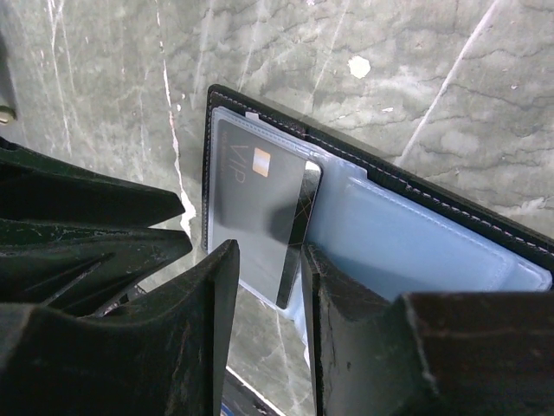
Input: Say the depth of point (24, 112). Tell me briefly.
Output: Point (24, 112) sits 39.5 cm from the camera.
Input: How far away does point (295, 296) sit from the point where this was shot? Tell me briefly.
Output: The camera sees point (295, 296) at a depth of 16.8 cm.
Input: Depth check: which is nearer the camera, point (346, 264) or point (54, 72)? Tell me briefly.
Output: Of point (346, 264) and point (54, 72), the lower depth value goes to point (346, 264).
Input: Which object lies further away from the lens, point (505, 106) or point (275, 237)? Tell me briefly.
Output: Measured from the camera, the farther of point (505, 106) and point (275, 237) is point (275, 237).
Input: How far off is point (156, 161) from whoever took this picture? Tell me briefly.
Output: Point (156, 161) lies at roughly 22.5 cm from the camera.
